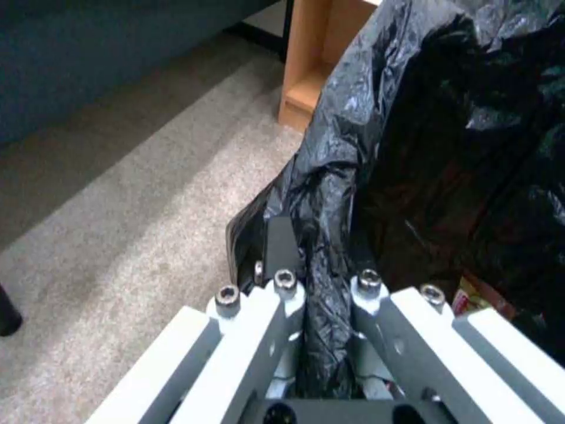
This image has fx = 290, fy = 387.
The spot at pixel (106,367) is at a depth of 37.4 centimeters.
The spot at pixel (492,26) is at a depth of 13.8 centimeters.
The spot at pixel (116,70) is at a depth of 40.1 centimeters.
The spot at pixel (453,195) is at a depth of 20.5 centimeters.
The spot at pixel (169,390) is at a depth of 6.6 centimeters.
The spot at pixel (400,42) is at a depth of 13.3 centimeters.
